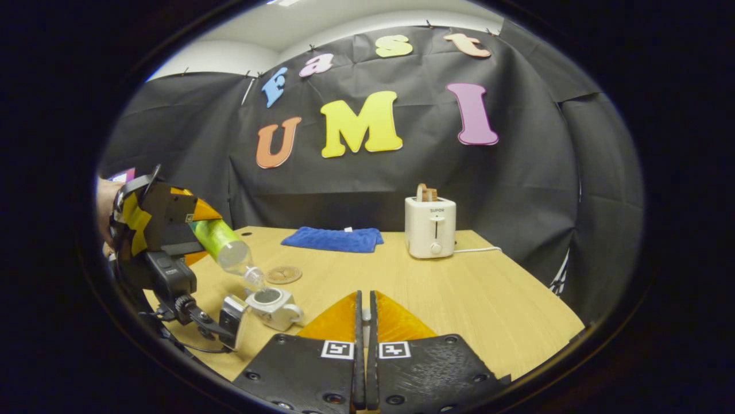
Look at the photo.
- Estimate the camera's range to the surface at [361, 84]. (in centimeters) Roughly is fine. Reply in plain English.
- From the viewpoint of this photo, the surface at [361, 84] is 66 cm away.
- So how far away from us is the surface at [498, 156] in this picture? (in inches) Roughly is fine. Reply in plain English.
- Seen from the camera, the surface at [498, 156] lies at a depth of 20 in.
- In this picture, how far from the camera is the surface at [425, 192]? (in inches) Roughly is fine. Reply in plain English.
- The z-distance from the camera to the surface at [425, 192] is 20 in.
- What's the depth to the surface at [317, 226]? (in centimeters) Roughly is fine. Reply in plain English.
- The surface at [317, 226] lies at roughly 82 cm from the camera.
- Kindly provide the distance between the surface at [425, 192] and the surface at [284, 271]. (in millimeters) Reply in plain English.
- The distance separating the surface at [425, 192] and the surface at [284, 271] is roughly 457 mm.
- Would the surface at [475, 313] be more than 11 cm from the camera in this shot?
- Yes.
